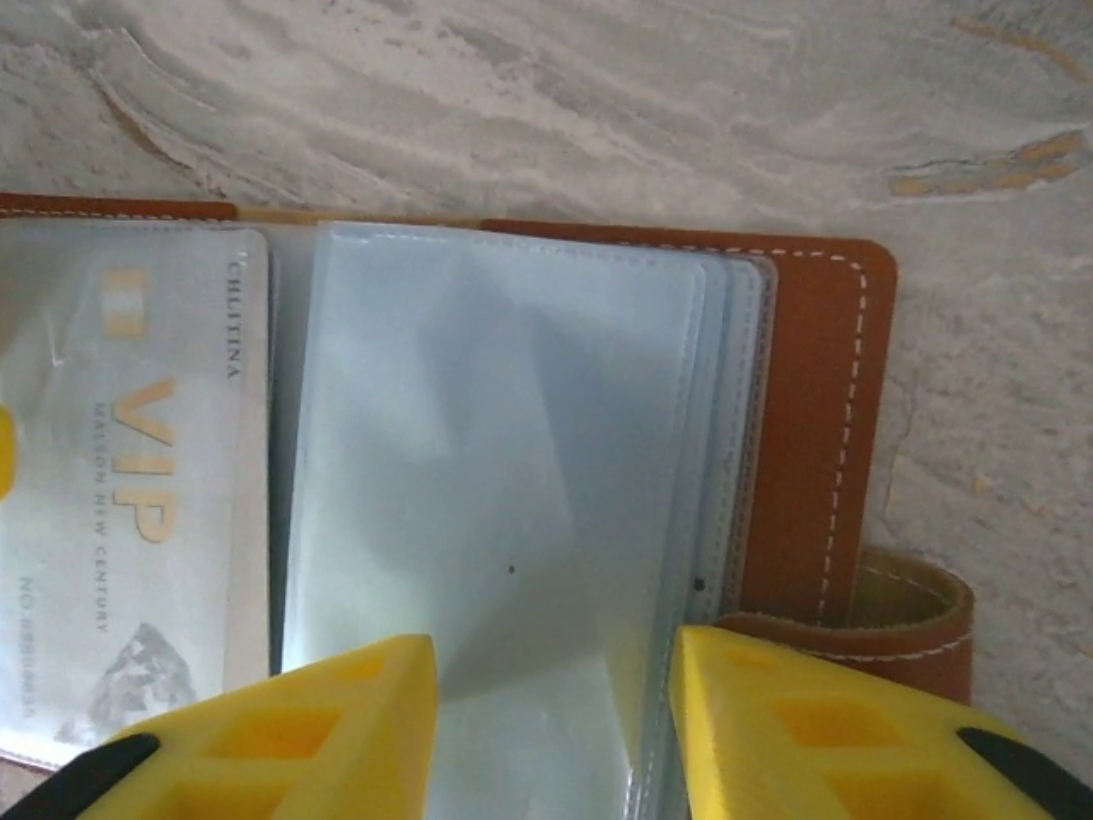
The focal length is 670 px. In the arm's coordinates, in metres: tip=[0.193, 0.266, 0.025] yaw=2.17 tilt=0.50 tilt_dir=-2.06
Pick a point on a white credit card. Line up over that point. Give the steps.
White credit card: pixel (134, 325)
Going straight down, the gripper lands at: (556, 663)
Error right in the image ≈ -0.069 m
Error up in the image ≈ 0.051 m
Image right, in the arm's axes = (cos(yaw), sin(yaw)) = (cos(2.17), sin(2.17)) = (-0.564, 0.826)
Image up, in the arm's axes = (-sin(yaw), cos(yaw)) = (-0.826, -0.564)
Move = error right × image right + error up × image up = -0.069 × (-0.564, 0.826) + 0.051 × (-0.826, -0.564) = (-0.003, -0.086) m
Target = tip + move = (0.193, 0.266) + (-0.003, -0.086) = (0.190, 0.180) m
Length of the move = √((-0.003)² + (-0.086)²) = 0.086 m
Lined up to begin with (within 0.02 m)? 0.086 ≥ 0.02, so no
